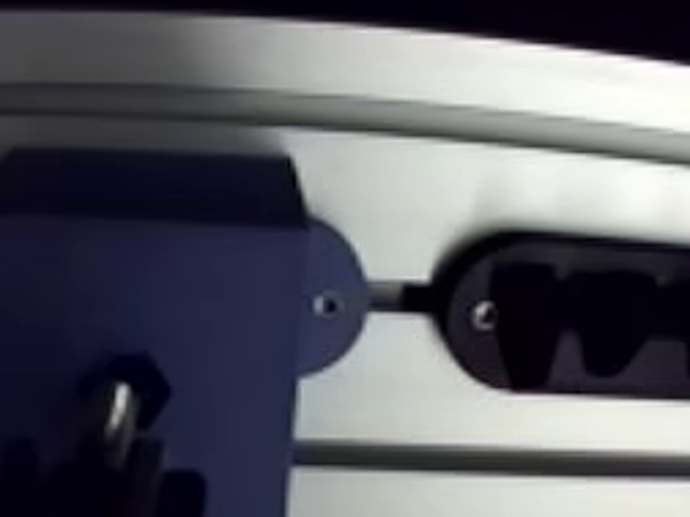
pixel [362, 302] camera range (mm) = 282
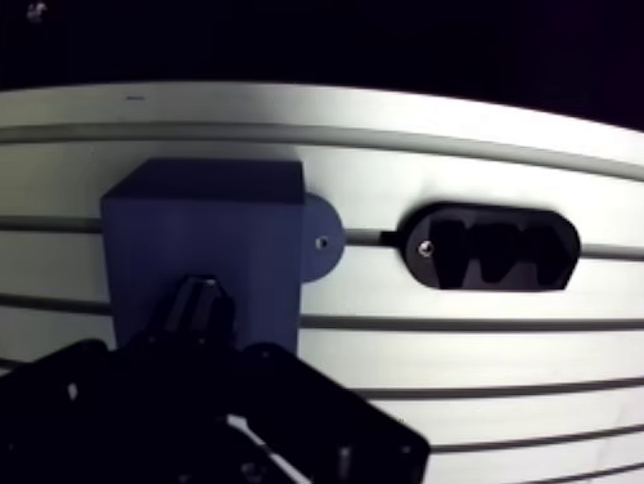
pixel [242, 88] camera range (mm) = 220
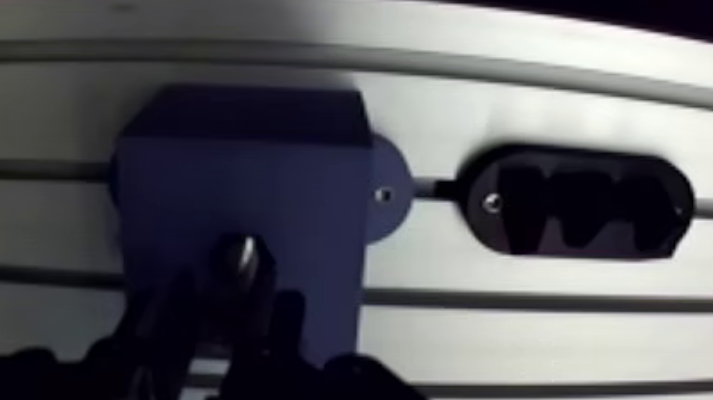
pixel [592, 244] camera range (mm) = 245
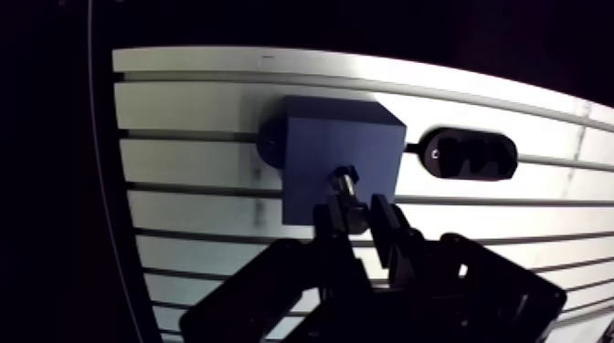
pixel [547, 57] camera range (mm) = 255
